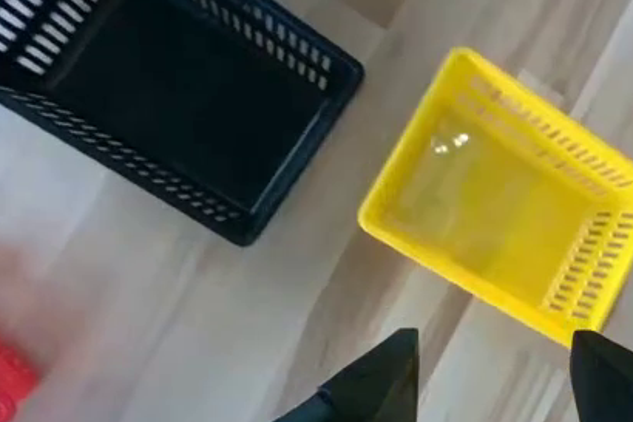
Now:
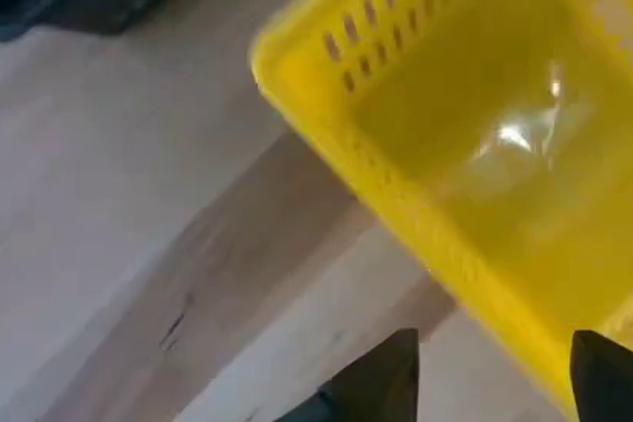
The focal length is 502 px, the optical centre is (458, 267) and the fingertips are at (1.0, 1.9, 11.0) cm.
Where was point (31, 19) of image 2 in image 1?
[256, 231]
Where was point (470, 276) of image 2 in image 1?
[476, 283]
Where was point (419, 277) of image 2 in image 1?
[446, 292]
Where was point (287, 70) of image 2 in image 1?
[368, 206]
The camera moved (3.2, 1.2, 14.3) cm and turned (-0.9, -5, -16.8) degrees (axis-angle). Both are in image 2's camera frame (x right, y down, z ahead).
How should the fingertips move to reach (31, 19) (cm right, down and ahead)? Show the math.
In image 1: (256, 231)
Lens distortion: small
Without the rotation = (256, 231) rotated by (0.9, 5, 16.8) degrees = (324, 175)
Shift in x = 324 - 31 = 293 px
Pixels from centre = 324 - 458 = -134 px
Depth = (focal length · move right - pixels from centre · move ahead) / shift = (502 · 3.2 - (-134) · 14.3) / 293 = (1606.4 - (-1916.2)) / 293 = 3522.6 / 293 = 12.0 cm
Right of the camera ≈ -10.4 cm
Down from the camera ≈ -6.0 cm
From the fingertips = (right, down, depth) - fingertips = (-10.4, -6.0, 12.0) - (1.0, 1.9, 11.0) = (-11.4, -7.9, 1.0) cm
Would closing now pinch that exact spot? no
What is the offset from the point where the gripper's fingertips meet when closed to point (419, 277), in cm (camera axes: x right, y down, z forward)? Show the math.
In image 1: (446, 292)
Lens distortion: small
Without the rotation = (446, 292) rotated by (0.9, 5, 16.8) degrees = (484, 286)
Shift in x = 484 - 419 = 65 px
Pixels from centre = 484 - 458 = 26 px
Depth = (focal length · move right - pixels from centre · move ahead) / shift = (502 · 3.2 - 26 · 14.3) / 65 = (1606.4 - 371.8) / 65 = 1234.6 / 65 = 19.0 cm
Right of the camera = (x - centre x) · depth / focal length = (419 - 458) · 19.0 / 502 = -1.5 cm
Down from the camera = (y - centre y) · depth / focal length = (277 - 267) · 19.0 / 502 = 0.4 cm
From the fingertips = (right, down, depth) - fingertips = (-1.5, 0.4, 19.0) - (1.0, 1.9, 11.0) = (-2.5, -1.5, 8.0) cm
Would closing now pinch that exact spot? no
